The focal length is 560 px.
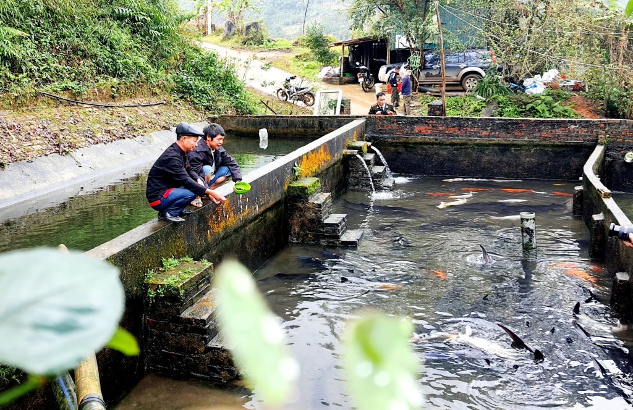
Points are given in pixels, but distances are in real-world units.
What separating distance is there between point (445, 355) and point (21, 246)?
5108 mm

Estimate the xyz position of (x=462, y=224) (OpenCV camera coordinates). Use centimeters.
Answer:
(236, 32, 905)

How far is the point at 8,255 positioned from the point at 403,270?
687 centimetres

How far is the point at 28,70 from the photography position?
42.6 ft

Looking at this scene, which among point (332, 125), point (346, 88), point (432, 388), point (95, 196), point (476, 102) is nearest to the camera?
point (432, 388)

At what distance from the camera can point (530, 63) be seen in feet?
60.6

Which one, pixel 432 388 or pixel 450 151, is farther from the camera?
pixel 450 151

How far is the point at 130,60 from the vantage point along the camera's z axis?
15.9 meters

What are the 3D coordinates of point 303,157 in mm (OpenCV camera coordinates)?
(-211, -761, 8883)

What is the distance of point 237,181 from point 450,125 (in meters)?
7.67

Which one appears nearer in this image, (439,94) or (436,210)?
(436,210)

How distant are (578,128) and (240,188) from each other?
9.04m

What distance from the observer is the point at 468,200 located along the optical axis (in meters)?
10.7

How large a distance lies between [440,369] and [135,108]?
1190cm

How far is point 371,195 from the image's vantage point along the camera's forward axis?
11.3 meters

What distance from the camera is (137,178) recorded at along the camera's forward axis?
10938 mm

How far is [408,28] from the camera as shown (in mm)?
21359

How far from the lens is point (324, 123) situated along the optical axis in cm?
1433

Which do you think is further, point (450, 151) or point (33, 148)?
point (450, 151)

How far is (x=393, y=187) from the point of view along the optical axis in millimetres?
11773

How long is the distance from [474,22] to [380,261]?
52.9 ft

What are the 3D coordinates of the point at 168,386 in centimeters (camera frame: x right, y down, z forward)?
(-123, 151, 465)

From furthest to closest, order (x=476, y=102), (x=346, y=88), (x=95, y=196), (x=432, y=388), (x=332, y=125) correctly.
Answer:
(x=346, y=88) → (x=476, y=102) → (x=332, y=125) → (x=95, y=196) → (x=432, y=388)
